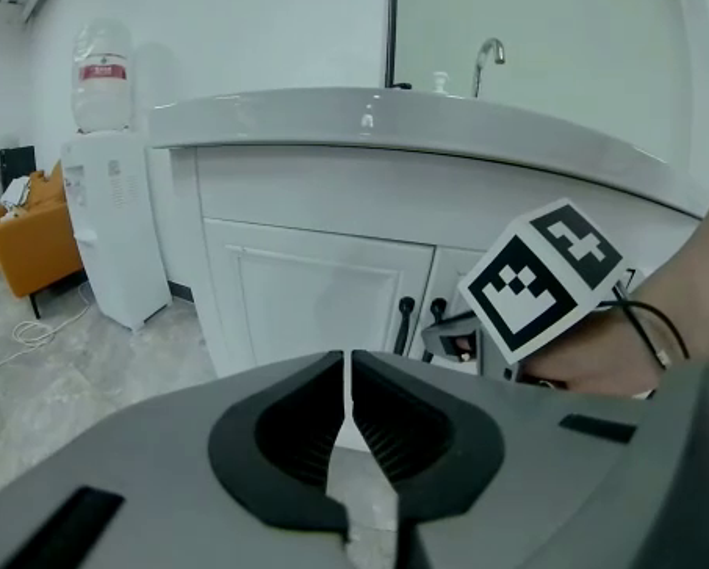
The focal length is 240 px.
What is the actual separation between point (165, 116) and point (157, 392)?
911 millimetres

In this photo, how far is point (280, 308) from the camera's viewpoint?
319 mm

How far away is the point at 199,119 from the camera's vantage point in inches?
6.79

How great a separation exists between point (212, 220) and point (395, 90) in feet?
0.846

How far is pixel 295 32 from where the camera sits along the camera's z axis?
1.472ft

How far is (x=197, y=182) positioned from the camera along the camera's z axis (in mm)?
241

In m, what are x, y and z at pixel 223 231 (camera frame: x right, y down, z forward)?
(-0.168, -0.064, 0.270)

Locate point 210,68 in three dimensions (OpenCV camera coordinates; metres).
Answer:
(-0.504, -0.730, 0.525)

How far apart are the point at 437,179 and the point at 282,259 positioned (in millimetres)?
196

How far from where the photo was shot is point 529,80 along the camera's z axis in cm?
52.6

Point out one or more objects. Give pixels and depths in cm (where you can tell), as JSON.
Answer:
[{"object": "bench", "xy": [318, 123], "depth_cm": 16.7}, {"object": "white cabinet", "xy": [318, 289], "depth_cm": 29.2}, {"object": "water dispenser", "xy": [115, 220]}, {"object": "tap", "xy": [498, 52], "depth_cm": 30.0}, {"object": "orange sofa", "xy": [39, 226]}]

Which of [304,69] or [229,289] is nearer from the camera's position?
[229,289]

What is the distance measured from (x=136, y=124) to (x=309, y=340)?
1217 millimetres

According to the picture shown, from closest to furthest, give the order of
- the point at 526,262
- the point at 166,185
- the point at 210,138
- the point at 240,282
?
the point at 526,262 → the point at 210,138 → the point at 240,282 → the point at 166,185

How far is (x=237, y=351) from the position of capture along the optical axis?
391 millimetres

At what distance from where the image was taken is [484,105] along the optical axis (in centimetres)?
14.3

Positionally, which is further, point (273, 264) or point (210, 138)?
point (273, 264)

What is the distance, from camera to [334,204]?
23.3 centimetres
